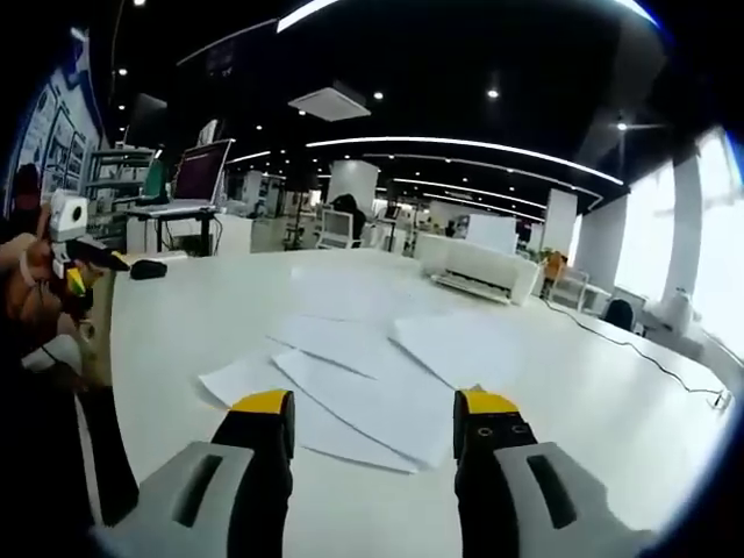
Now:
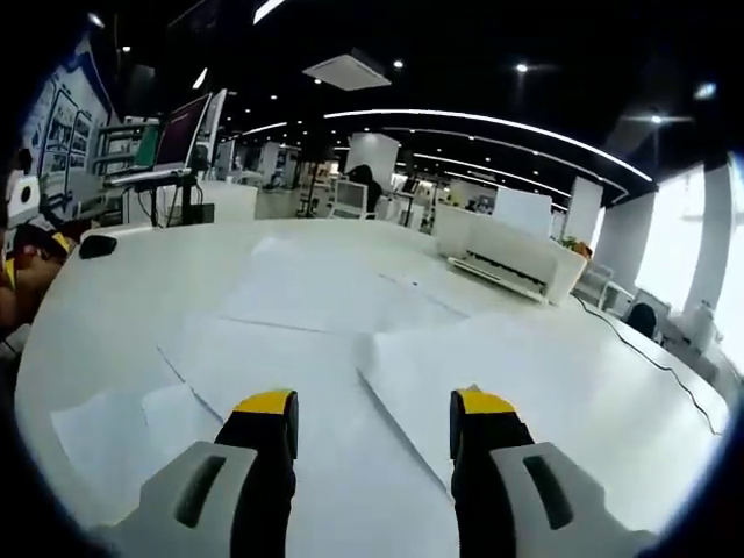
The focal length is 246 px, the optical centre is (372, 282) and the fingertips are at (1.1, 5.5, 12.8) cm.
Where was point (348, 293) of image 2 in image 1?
[353, 310]
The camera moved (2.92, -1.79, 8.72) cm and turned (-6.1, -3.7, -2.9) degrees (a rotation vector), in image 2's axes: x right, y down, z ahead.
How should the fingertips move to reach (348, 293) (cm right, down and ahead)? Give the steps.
Match in image 1: (353, 310)
Lens distortion: small
Corrected for the turn = (353, 310) rotated by (6.1, 3.7, 2.9) degrees = (368, 283)
Disparity in x = 368 - 348 = 20 px
Pixels from centre = 368 - 372 = -4 px
Depth = (focal length * move right - pixels from centre * move ahead) / disparity = (246 * 2.92 - (-4) * 8.72) / 20 = (718.32 - (-34.88)) / 20 = 753.2 / 20 = 37.7 cm
Right of the camera = (x - centre x) * depth / focal length = (348 - 372) * 37.7 / 246 = -3.7 cm
Down from the camera = (y - centre y) * depth / focal length = (293 - 282) * 37.7 / 246 = 1.7 cm
Offset = (right, down, depth) - fingertips = (-3.7, 1.7, 37.7) - (1.1, 5.5, 12.8) = (-4.8, -3.8, 24.9) cm
Is that point where the fingertips would close? no
